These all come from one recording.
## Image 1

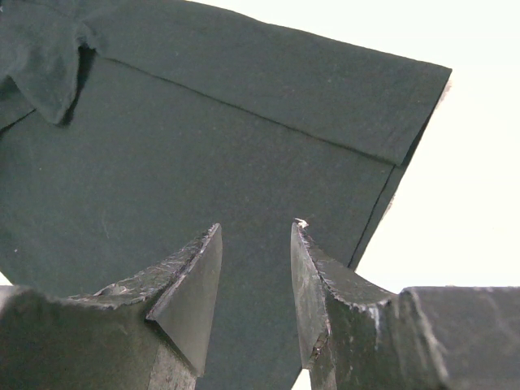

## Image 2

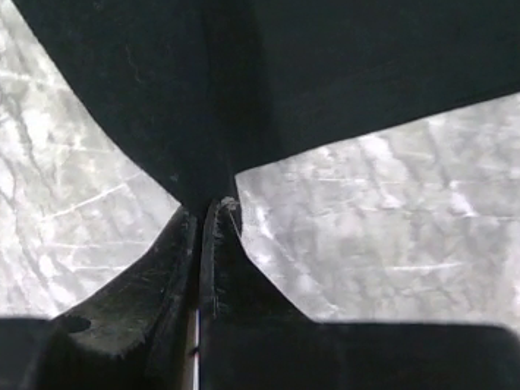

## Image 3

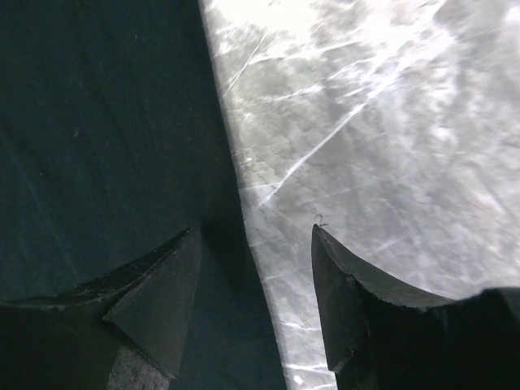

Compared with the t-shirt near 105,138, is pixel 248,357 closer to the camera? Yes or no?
No.
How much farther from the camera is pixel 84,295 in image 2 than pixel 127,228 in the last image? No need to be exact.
66 mm.
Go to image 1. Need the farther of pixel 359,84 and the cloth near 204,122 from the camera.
The cloth near 204,122.
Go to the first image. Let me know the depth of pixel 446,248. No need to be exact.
~266 mm.
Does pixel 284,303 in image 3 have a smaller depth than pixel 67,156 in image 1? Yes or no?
Yes.
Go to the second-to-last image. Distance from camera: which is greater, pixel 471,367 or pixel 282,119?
Pixel 282,119.
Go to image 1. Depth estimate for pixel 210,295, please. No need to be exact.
~124 mm.
